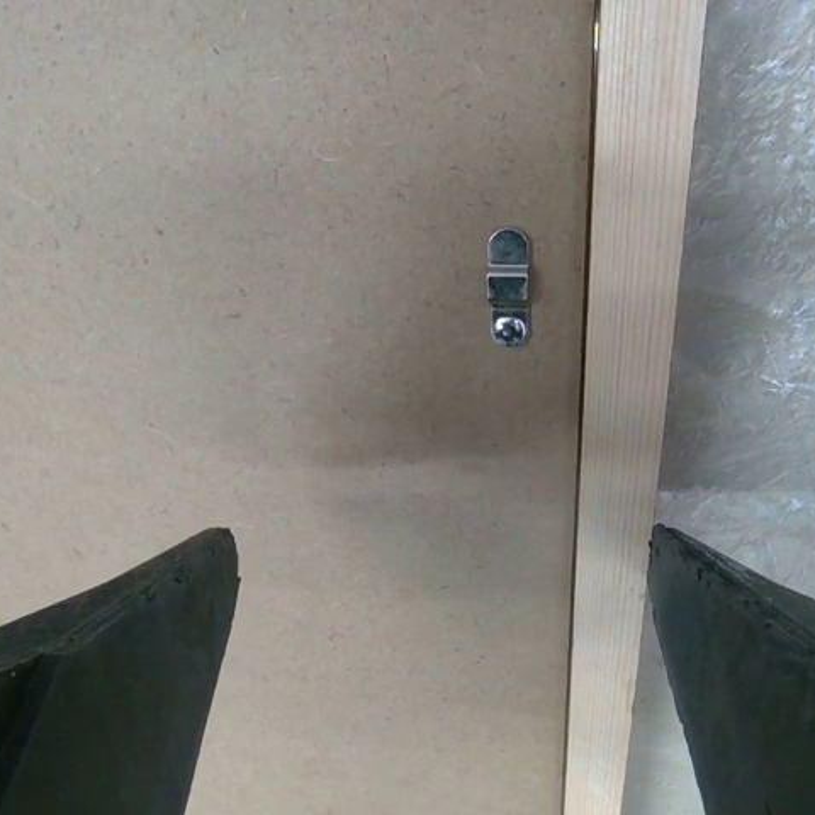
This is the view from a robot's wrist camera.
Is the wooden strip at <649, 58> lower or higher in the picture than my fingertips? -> higher
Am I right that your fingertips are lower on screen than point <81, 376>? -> yes
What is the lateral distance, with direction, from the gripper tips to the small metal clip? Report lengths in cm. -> right 1.3
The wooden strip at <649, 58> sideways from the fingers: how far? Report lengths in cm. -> right 3.4
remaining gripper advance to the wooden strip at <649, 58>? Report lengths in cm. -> 3.8
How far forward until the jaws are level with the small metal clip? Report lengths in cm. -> 3.6
